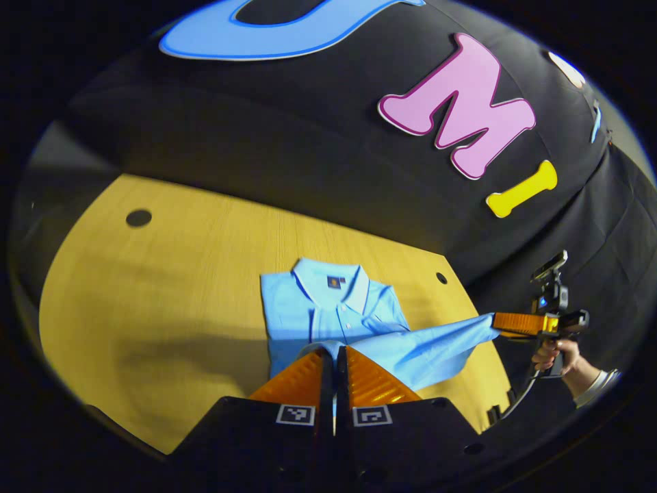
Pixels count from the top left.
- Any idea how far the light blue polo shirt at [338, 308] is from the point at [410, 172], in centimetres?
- About 33.5 cm, straight-line.
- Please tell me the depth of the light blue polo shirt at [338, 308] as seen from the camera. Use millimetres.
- The camera is 386 mm from the light blue polo shirt at [338, 308].
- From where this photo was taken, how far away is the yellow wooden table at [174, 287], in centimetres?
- It's roughly 27.4 cm from the lens.
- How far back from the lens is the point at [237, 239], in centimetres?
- It's roughly 40.6 cm from the lens.
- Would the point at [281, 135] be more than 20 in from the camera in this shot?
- No.
